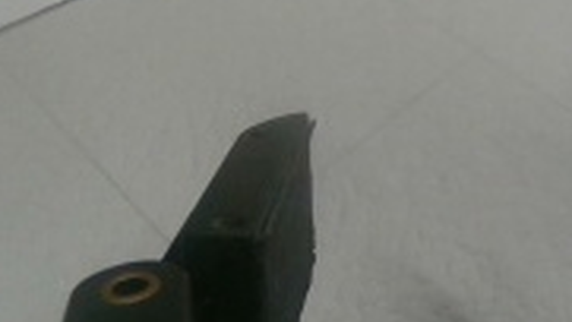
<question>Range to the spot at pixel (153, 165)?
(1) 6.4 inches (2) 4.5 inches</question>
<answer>1</answer>
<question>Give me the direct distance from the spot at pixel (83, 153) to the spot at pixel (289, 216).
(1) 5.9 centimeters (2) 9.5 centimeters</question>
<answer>2</answer>
